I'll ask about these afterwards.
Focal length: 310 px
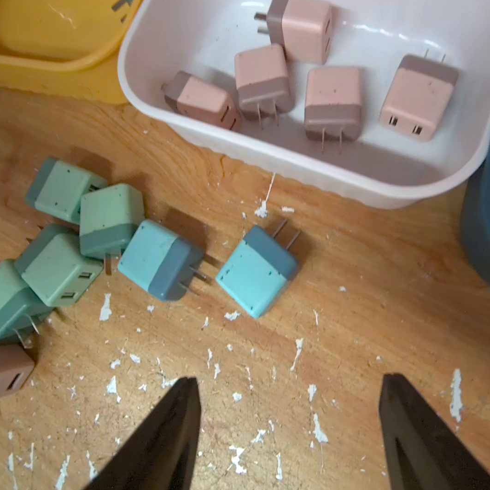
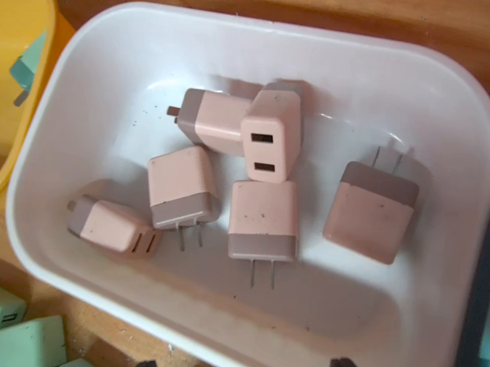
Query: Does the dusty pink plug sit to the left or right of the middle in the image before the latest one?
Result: right
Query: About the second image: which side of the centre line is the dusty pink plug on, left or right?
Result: left
